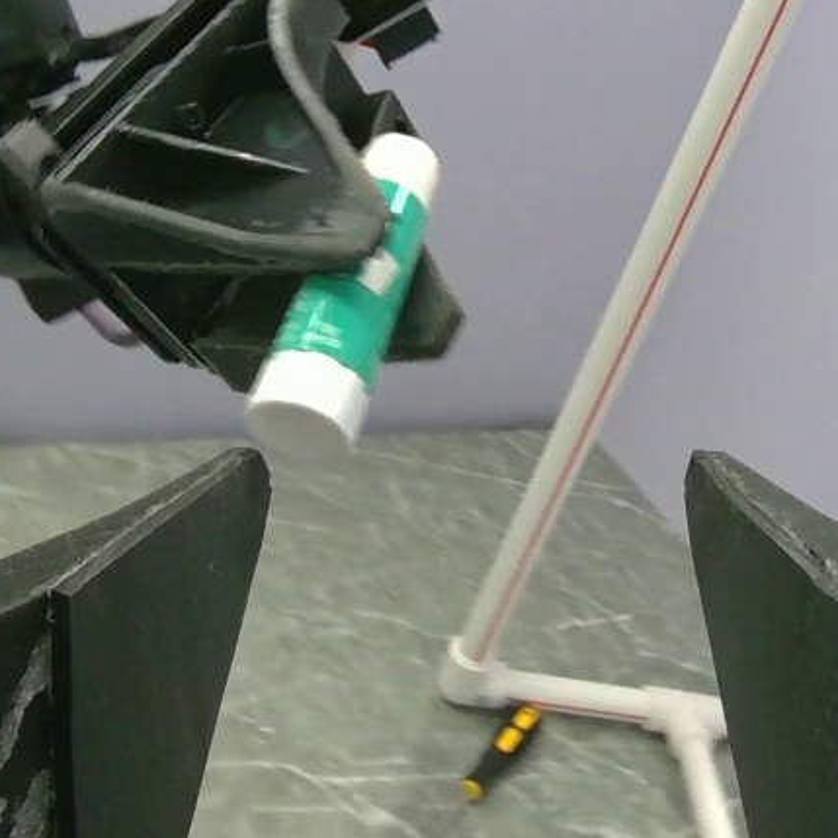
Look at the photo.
claw tip to the small white cap at (307, 403) distance	3.2 cm
